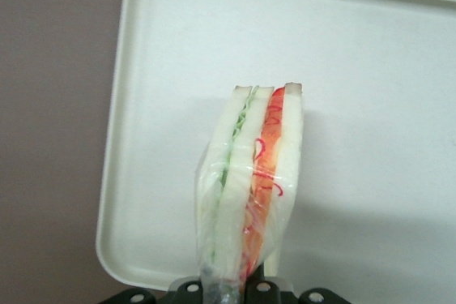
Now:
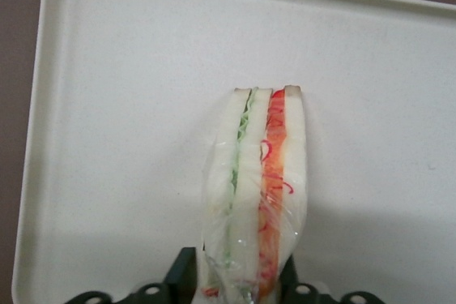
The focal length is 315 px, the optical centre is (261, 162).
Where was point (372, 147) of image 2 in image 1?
[404, 126]
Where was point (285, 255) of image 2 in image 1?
moved
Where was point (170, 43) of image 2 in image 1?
[230, 35]
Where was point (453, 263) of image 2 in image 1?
out of view
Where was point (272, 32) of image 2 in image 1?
[318, 25]
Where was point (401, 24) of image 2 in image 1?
[431, 17]
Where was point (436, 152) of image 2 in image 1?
out of view
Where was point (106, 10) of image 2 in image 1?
[175, 7]
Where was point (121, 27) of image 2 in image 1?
[188, 21]
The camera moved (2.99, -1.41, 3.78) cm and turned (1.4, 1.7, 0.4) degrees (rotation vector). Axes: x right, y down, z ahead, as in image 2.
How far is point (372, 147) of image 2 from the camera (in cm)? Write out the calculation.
In image 1: (404, 126)
Lens distortion: small
Corrected for the turn = (404, 126) rotated by (-1.4, -1.7, -0.4) degrees = (392, 133)
Disparity in x = 392 - 372 = 20 px
Pixels from centre = 392 - 261 = 131 px
Depth = (focal length * move right - pixels from centre * move ahead) / disparity = (315 * 2.99 - 131 * 3.78) / 20 = (941.85 - 495.18) / 20 = 446.67 / 20 = 22.3 cm
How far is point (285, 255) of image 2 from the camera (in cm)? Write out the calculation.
In image 1: it moved, so can't triangulate
Estimated depth: about 13.4 cm
